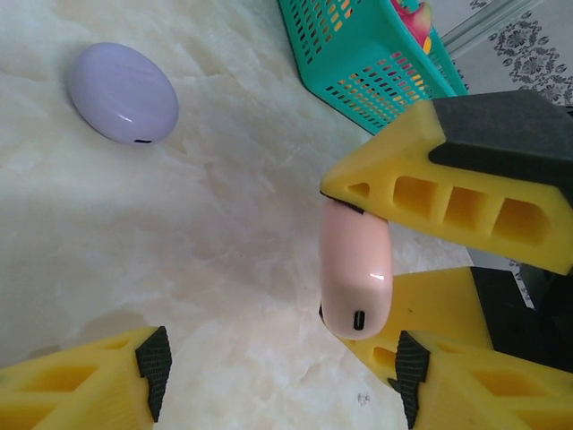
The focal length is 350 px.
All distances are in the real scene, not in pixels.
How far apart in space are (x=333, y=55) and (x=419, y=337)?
0.290 m

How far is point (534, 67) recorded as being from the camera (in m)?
0.600

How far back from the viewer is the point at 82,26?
17.5 cm

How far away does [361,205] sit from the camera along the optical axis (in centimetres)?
9.8

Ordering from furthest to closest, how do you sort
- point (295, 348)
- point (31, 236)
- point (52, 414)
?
point (295, 348) > point (31, 236) > point (52, 414)

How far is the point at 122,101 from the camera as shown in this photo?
14.9cm

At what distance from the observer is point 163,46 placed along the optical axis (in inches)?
8.49

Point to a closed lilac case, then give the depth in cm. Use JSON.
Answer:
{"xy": [124, 92], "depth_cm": 15.1}

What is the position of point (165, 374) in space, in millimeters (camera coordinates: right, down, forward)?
(-31, 42, 93)

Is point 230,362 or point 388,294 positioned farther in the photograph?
point 230,362

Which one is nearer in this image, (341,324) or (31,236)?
(341,324)

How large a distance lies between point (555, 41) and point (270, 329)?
27.84 inches

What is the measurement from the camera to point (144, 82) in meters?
0.161

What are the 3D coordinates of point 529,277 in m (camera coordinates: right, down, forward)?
(0.097, 0.023, 0.136)

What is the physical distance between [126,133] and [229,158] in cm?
7.4

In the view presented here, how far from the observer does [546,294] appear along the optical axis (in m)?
0.123

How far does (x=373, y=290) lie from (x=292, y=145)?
8.17 inches

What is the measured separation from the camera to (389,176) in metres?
0.089
